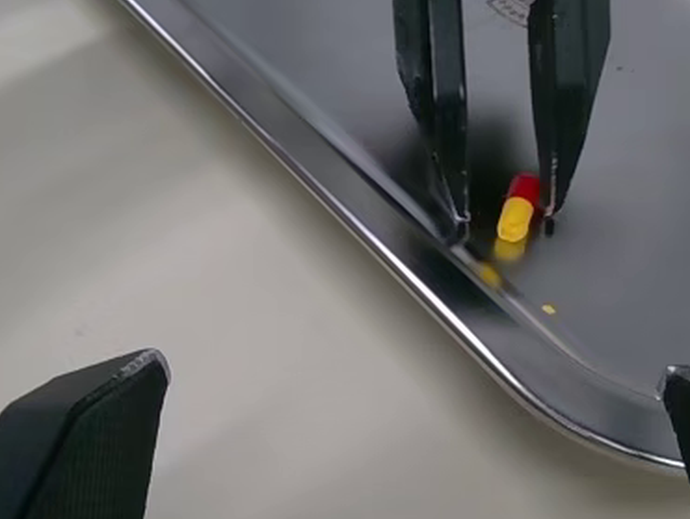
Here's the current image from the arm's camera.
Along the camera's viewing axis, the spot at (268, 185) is 191 mm out.
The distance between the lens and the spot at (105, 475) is 77 mm.
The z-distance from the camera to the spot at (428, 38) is 174 mm.
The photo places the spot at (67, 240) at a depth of 186 mm.
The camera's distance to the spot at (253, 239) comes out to 180 mm.
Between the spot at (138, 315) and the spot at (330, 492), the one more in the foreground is the spot at (330, 492).
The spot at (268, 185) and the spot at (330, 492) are 86 mm apart.
